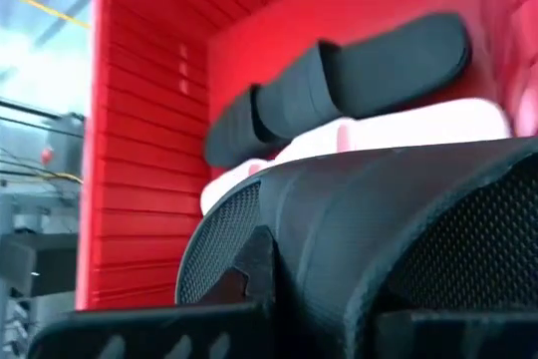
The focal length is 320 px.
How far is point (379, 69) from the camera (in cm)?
34.8
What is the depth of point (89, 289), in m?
0.349
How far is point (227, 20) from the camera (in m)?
0.516
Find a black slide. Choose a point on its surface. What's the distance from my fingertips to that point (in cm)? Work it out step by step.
Where the fingertips would meet: at (283, 239), depth ≈ 11.0 cm
Black slide: at (358, 80), depth ≈ 35.8 cm
Ahead = object depth - fingertip depth = 35.8 - 11.0 = 24.8 cm
Right of the fingertips ≈ 10.6 cm
Down from the fingertips ≈ -13.3 cm
Distance = √(ahead² + right² + down²) = √(24.8² + 10.6² + (-13.3)²) = 30.1 cm
